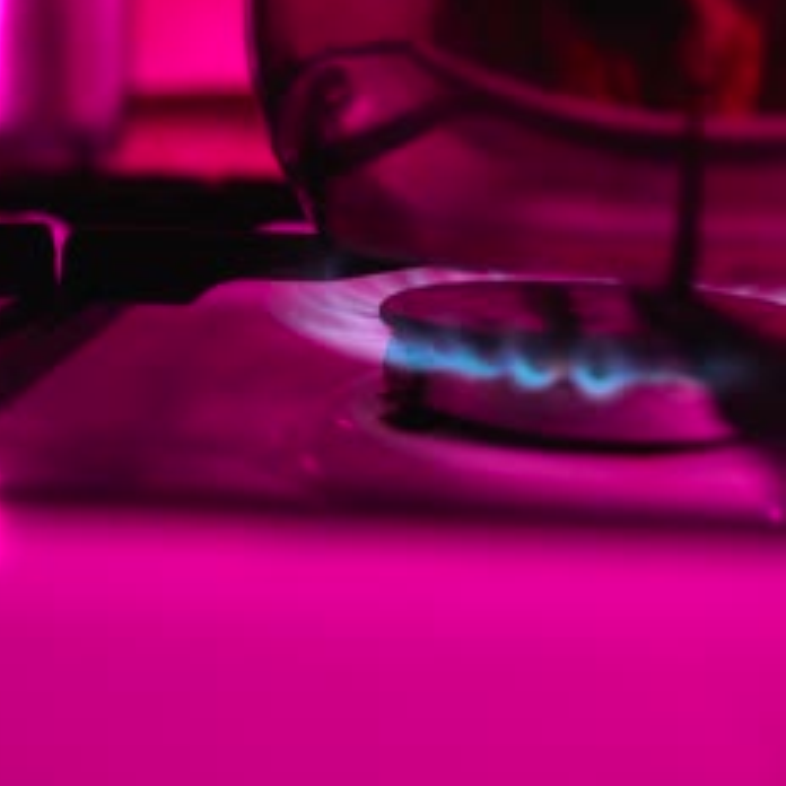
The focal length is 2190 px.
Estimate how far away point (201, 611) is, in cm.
33.1
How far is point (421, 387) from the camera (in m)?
0.418
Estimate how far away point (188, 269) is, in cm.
53.8
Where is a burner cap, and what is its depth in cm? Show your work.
Location: (547, 364)
Opposite edges: (391, 337), (716, 398)
Size in the image = sqrt((716 - 391)^2 + (398 - 337)^2) = 331 px
Real size: about 6.4 cm
Distance = focal length * real size / size in the image = 2190 * 6.4 / 331 = 42.3 cm
